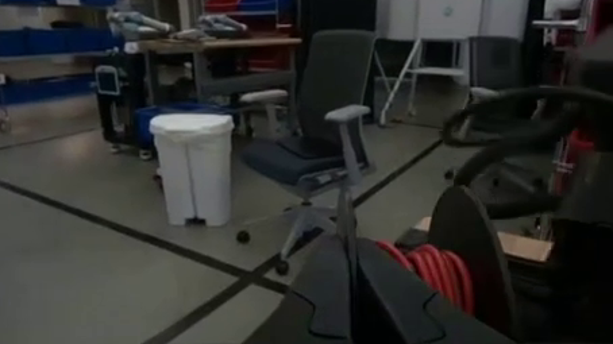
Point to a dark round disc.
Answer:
(474, 261)

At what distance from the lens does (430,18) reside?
14.845 ft

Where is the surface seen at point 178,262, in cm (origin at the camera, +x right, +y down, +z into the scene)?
(-63.0, 44.8, 215.9)

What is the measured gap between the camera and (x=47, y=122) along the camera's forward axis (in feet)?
16.07

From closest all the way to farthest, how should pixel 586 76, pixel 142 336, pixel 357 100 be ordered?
pixel 586 76 → pixel 142 336 → pixel 357 100

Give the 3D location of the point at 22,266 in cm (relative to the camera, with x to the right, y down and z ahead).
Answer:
(-140.4, 46.8, 215.8)

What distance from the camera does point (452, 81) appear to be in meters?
4.76

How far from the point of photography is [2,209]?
9.231ft

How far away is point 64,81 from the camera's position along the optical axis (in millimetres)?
4970

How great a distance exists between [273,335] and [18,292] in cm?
233.5

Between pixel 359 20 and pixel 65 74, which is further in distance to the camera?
pixel 65 74

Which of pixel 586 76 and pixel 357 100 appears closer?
pixel 586 76

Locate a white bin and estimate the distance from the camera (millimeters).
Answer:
(195, 167), 2439 millimeters

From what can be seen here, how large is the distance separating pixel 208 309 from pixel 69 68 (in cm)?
437.7

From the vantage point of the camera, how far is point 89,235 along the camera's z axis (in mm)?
2458

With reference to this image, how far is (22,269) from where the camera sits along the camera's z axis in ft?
6.99

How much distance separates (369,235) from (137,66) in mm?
2447

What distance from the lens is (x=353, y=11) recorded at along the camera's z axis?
14.933 ft

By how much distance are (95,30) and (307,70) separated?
12.551ft
